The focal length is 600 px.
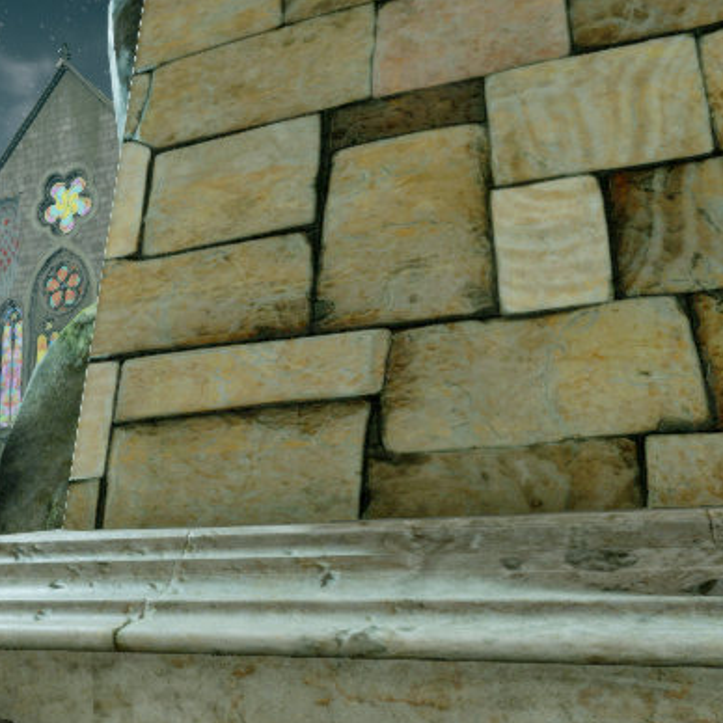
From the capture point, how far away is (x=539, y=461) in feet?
4.25

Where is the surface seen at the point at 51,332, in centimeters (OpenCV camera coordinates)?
(-1615, -138, 3181)

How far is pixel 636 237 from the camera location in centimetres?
136

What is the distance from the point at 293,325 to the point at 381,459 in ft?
1.43

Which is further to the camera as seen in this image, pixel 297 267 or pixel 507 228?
pixel 297 267

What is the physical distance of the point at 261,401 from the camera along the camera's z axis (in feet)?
5.10

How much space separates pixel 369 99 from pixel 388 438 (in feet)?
3.12

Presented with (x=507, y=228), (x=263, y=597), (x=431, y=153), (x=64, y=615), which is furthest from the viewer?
(x=431, y=153)

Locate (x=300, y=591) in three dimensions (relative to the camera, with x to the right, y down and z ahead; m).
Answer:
(-0.12, 0.47, 1.18)

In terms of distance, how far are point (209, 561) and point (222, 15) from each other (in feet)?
5.47

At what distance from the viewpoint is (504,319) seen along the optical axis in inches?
55.5

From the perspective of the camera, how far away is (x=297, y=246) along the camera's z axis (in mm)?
1647

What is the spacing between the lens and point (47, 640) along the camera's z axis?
118cm

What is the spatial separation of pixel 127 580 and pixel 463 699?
0.79 m

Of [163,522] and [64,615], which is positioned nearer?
[64,615]

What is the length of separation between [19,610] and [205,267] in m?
0.97

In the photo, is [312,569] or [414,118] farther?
[414,118]

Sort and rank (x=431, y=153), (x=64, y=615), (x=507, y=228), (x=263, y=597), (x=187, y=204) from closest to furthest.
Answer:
1. (x=263, y=597)
2. (x=64, y=615)
3. (x=507, y=228)
4. (x=431, y=153)
5. (x=187, y=204)

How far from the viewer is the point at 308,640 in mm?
1016

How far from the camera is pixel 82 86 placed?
3403cm

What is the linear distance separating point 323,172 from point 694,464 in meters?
1.18

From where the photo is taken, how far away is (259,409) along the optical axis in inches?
61.0

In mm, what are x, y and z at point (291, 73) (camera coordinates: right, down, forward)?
(-202, -836, 1816)
